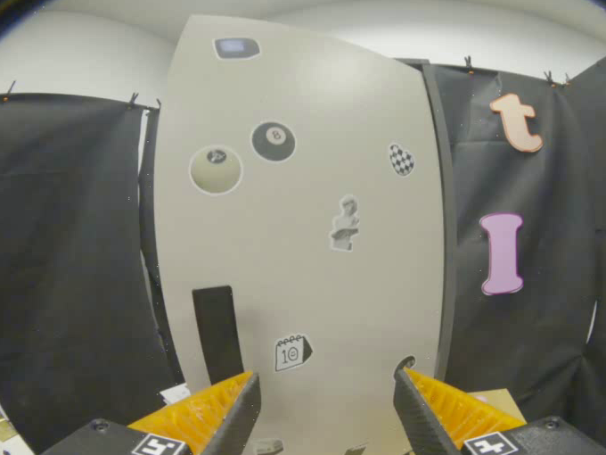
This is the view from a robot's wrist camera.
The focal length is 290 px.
estimated depth of the surface at x=136, y=282 (cm) = 95.4
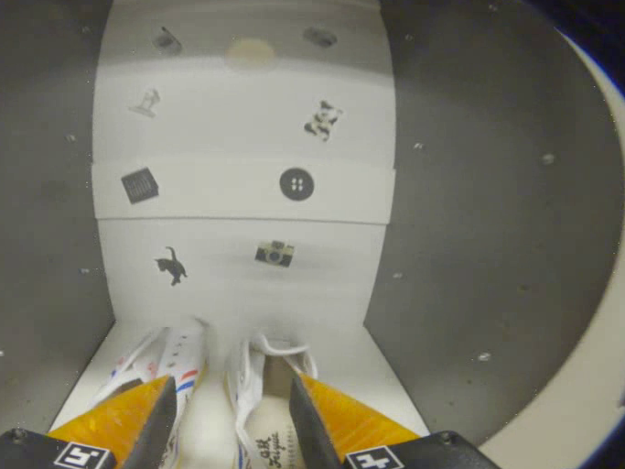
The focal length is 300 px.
estimated depth of the back panel at pixel x=242, y=133 (cm) = 27.2
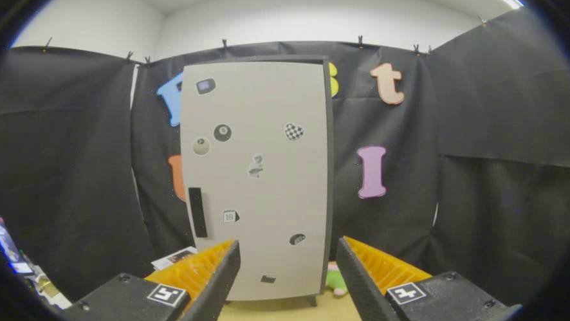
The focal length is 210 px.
estimated depth of the surface at x=287, y=239 (cm) = 46.3
